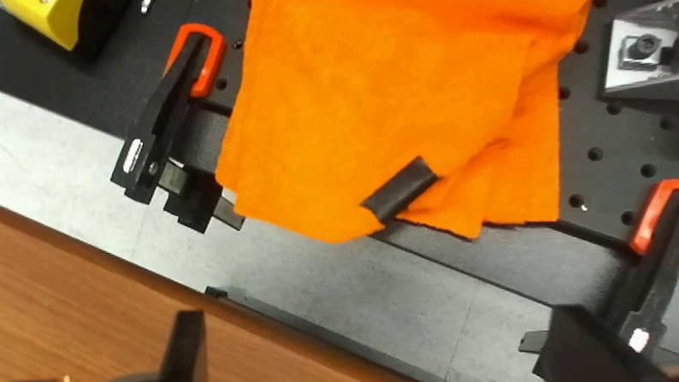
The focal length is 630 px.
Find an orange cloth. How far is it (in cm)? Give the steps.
Position in the image: (394, 84)
Edges: (242, 77), (559, 126)
Size in pixels = √((559 - 242)² + (126 - 77)²) = 321 px
Real size ≈ 16.7 cm
Distance = focal length × real size / size in pixels = 630 × 16.7 / 321 = 32.8 cm
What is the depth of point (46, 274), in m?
0.395
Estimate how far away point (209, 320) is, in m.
0.366
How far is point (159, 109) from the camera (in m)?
0.347
